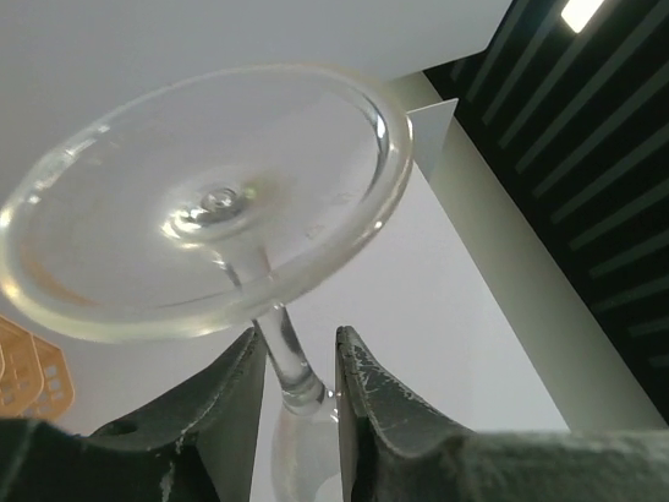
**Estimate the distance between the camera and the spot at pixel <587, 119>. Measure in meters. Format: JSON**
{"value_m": 1.88}

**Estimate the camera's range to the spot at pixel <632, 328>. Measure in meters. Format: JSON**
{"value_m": 2.09}

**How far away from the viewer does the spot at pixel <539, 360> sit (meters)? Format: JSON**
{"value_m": 2.13}

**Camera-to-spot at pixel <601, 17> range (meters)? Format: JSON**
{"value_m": 1.67}

